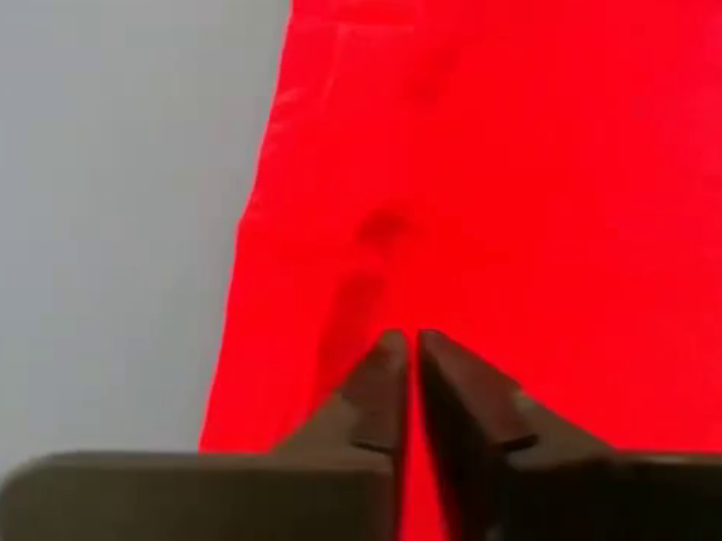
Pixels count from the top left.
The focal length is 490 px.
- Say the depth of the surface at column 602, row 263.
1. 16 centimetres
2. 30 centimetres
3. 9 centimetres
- 1
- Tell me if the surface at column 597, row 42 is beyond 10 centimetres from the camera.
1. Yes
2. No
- 1
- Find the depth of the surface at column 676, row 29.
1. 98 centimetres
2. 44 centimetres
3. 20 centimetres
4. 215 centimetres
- 3
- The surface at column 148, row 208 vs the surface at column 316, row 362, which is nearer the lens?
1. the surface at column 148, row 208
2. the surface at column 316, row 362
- 2
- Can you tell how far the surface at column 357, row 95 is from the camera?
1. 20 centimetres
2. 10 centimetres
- 1
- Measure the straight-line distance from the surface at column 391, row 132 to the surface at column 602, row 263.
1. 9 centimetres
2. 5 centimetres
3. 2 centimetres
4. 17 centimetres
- 1
